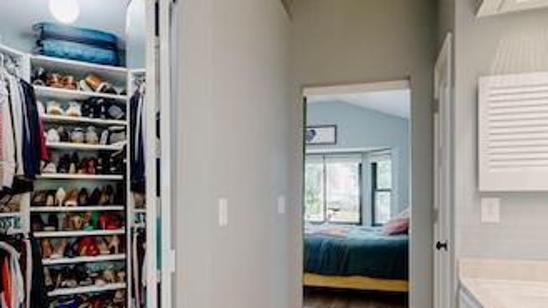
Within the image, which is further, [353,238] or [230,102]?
[353,238]

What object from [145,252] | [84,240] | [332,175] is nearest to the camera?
[145,252]

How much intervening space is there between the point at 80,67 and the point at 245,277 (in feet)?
7.08

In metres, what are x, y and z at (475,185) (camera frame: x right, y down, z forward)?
(1.03, 0.18, 1.98)

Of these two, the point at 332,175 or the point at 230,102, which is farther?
the point at 332,175

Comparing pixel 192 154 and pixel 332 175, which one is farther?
pixel 332 175

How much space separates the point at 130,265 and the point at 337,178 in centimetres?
660

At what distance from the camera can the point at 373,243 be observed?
14.9 ft

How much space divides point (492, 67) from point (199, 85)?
58.4 inches

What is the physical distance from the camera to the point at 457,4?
212cm

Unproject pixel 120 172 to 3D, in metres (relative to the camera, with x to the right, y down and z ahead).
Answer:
(-1.23, 0.16, 3.02)

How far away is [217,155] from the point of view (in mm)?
1725

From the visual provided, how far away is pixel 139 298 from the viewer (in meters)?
1.53

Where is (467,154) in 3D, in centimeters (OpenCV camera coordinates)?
(100, 1, 202)

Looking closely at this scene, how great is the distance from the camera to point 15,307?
7.75ft

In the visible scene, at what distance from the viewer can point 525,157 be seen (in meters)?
1.89

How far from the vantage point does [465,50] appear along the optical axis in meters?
2.09

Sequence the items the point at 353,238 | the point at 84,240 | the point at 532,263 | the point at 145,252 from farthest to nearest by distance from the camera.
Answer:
the point at 353,238
the point at 84,240
the point at 532,263
the point at 145,252

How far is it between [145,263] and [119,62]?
2.25 meters

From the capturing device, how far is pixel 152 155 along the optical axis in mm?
1459

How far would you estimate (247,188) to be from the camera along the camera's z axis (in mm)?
2115

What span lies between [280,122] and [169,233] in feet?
5.19

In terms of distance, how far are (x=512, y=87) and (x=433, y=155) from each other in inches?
37.9
